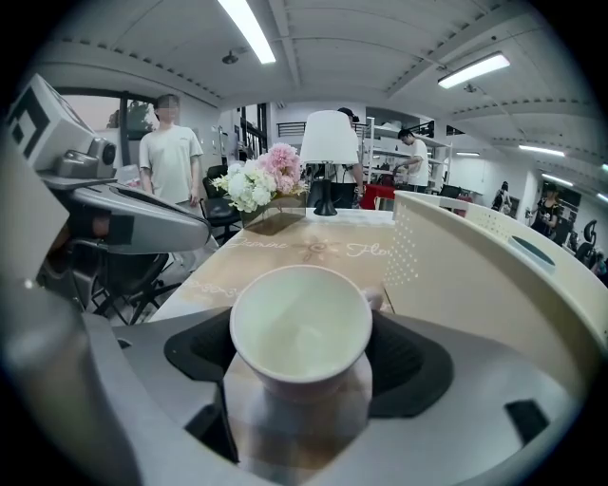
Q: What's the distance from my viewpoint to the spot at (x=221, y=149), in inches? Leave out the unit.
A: 91.0
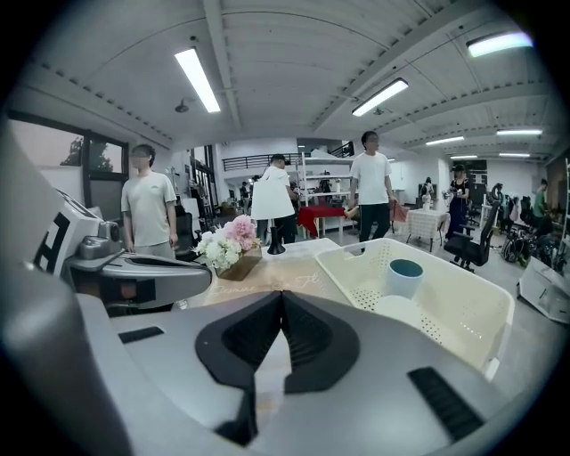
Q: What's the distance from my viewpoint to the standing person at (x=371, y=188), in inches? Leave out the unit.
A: 52.0
